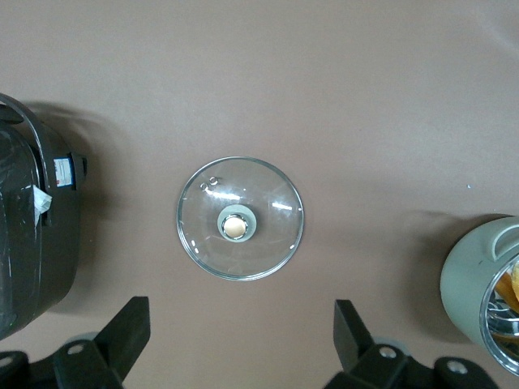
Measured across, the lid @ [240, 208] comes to 0.24 meters.
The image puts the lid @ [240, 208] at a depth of 0.56 meters.
